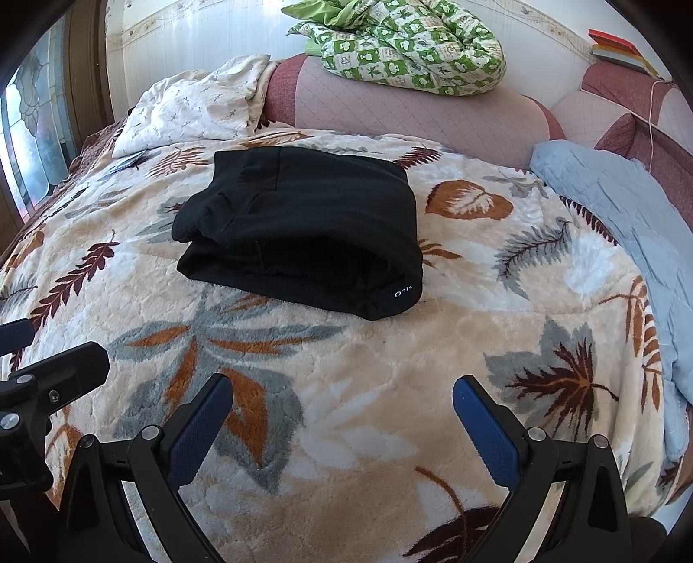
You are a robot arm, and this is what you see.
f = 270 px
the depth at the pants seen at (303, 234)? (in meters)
Approx. 0.13 m
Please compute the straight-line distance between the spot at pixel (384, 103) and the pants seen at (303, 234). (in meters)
Approx. 0.51 m
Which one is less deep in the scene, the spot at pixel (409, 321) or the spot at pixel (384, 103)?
The spot at pixel (409, 321)
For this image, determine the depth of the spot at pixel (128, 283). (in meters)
Approx. 0.18 m
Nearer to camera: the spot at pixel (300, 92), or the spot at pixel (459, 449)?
The spot at pixel (459, 449)
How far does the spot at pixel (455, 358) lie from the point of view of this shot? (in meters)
Approx. 0.15 m
